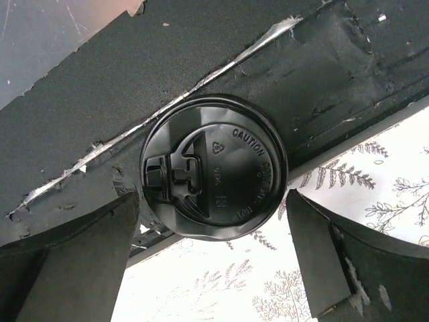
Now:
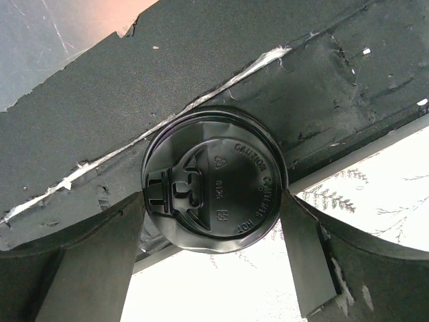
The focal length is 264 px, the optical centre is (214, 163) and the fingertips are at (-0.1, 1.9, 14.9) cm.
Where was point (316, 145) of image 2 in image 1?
[331, 120]
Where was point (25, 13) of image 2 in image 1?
out of view
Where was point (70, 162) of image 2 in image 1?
[84, 144]
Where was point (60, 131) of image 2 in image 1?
[75, 113]
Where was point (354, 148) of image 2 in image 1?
[371, 123]
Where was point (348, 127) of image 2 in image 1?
[365, 99]
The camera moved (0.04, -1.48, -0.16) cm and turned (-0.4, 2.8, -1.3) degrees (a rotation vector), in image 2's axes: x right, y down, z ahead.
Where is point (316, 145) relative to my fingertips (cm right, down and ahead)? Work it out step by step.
In image 1: (331, 120)
Lens distortion: small
Without the rotation = (331, 120) rotated by (0.4, -2.8, 1.3) degrees = (317, 121)
Disparity in y = 121 - 145 = -24 px
Pixels from centre = 121 - 163 = -42 px
Depth = (focal length * move down - pixels from centre * move ahead) / disparity = (264 * (-1.48) - (-42) * (-0.16)) / (-24) = (-390.72 - 6.72) / (-24) = -397.44 / (-24) = 16.6 cm
Right of the camera = (x - centre x) * depth / focal length = (316 - 214) * 16.6 / 264 = 6.4 cm
Down from the camera = (y - centre y) * depth / focal length = (145 - 163) * 16.6 / 264 = -1.1 cm
Offset = (right, down, depth) - fingertips = (6.4, -1.1, 16.6) - (-0.1, 1.9, 14.9) = (6.5, -3.0, 1.7) cm
Between the fingers? no
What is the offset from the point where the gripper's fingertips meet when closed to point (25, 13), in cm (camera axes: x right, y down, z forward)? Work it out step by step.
In image 1: out of view, so can't triangulate
Estimated depth ~ 14.4 cm
Right of the camera ~ -10.5 cm
Down from the camera ~ -8.3 cm
Offset = (right, down, depth) - fingertips = (-10.5, -8.3, 14.4) - (-0.1, 1.9, 14.9) = (-10.4, -10.2, -0.5) cm
Between the fingers? no
